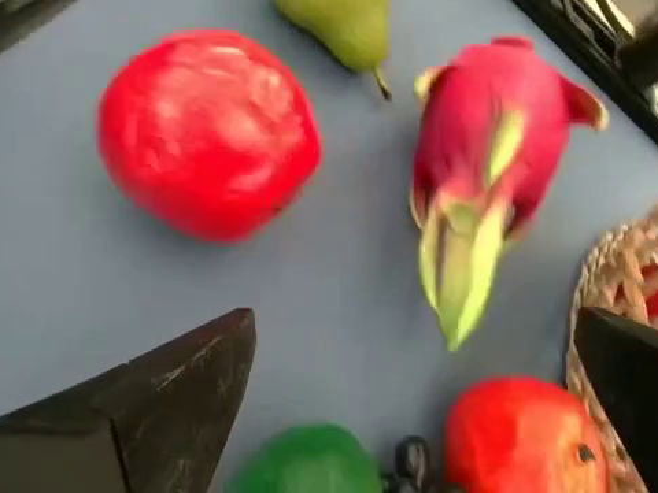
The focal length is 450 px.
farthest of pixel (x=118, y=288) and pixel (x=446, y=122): pixel (x=446, y=122)
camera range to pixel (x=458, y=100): 22.5 cm
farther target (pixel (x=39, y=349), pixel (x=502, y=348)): pixel (x=502, y=348)
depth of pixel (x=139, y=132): 15.2 cm
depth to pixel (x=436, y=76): 23.4 cm
